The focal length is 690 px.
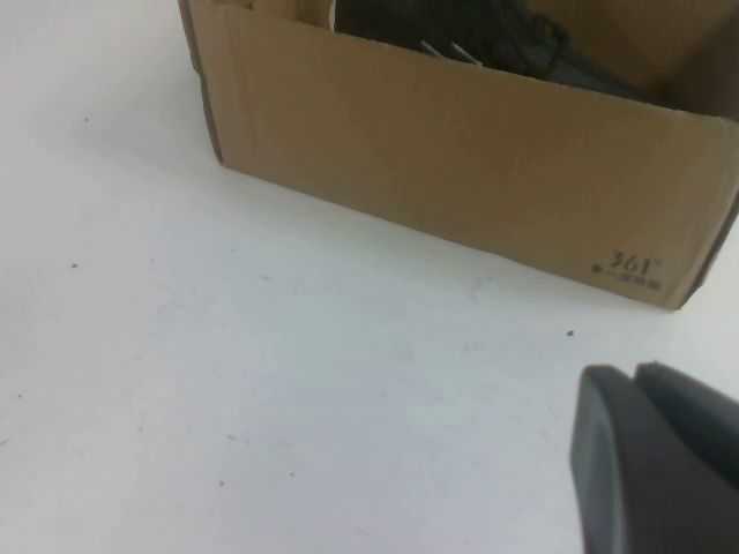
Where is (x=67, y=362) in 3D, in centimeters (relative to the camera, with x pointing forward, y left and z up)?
(37.7, 15.7, -4.2)

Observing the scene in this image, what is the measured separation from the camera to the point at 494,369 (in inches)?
13.82

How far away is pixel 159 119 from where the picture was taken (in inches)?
21.01

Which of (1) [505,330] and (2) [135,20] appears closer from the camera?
(1) [505,330]

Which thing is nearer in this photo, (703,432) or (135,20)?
(703,432)

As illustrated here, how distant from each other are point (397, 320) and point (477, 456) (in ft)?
0.296

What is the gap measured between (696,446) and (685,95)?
0.468 m

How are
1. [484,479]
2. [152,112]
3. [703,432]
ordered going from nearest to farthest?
[703,432], [484,479], [152,112]

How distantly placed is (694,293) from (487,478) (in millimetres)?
159

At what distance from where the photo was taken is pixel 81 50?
0.619 m

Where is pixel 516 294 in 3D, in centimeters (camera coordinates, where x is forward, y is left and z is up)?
(38.4, -8.7, -0.6)

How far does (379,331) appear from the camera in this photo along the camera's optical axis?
374mm

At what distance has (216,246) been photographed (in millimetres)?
431

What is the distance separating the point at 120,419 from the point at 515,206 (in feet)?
0.760

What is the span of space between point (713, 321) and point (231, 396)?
0.819 ft

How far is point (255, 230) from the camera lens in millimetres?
439

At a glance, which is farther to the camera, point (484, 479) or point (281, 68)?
point (281, 68)

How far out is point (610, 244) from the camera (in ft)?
1.162

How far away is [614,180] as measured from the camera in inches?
12.90

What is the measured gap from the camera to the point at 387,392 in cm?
34.6

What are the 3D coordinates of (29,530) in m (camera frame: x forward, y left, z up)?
(0.313, 0.147, -0.110)

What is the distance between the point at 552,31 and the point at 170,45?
0.338m

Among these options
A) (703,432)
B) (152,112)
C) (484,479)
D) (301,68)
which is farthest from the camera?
(152,112)
